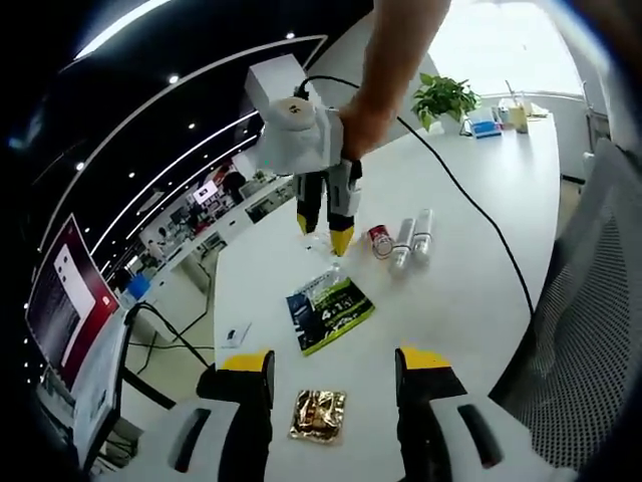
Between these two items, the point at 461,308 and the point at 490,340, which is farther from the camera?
the point at 461,308

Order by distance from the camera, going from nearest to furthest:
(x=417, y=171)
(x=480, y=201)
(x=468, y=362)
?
(x=468, y=362) < (x=480, y=201) < (x=417, y=171)

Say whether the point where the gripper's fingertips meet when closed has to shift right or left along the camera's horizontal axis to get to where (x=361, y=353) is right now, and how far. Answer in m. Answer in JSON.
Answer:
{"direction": "right", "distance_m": 0.037}

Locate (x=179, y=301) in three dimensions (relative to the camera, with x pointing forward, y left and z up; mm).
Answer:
(2200, 1975, -623)

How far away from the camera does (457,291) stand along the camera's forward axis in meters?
0.22

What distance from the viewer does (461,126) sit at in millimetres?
774

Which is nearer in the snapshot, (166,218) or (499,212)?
(499,212)

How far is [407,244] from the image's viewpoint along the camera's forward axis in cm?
30.0

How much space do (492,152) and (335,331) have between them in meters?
0.70

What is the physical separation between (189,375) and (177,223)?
4.39 metres

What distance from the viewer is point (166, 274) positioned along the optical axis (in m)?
2.07

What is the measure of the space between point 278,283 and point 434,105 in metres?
1.12

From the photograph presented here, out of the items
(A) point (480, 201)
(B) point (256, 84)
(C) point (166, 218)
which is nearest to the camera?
(A) point (480, 201)

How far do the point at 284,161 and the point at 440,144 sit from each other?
0.92m

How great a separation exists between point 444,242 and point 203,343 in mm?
2414

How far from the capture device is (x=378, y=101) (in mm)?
179

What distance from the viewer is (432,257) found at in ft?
0.93

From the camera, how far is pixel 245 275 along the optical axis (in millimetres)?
559

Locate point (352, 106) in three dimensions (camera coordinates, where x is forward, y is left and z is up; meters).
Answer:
(0.189, -0.024, 0.160)

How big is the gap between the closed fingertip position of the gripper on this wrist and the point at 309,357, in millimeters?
143

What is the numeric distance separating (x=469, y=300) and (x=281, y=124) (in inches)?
10.08

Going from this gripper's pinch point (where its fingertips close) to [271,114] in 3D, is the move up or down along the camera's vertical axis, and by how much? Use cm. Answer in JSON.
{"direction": "up", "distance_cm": 16.2}

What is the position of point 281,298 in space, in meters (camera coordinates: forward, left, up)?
(0.381, 0.091, -0.083)

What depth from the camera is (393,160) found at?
2.807 ft

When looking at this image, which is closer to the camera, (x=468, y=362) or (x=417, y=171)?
(x=468, y=362)

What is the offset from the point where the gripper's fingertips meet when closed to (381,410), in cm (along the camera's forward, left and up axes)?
(2.7, -4.9, -9.2)

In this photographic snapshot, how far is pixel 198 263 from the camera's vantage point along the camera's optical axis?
317.8 cm
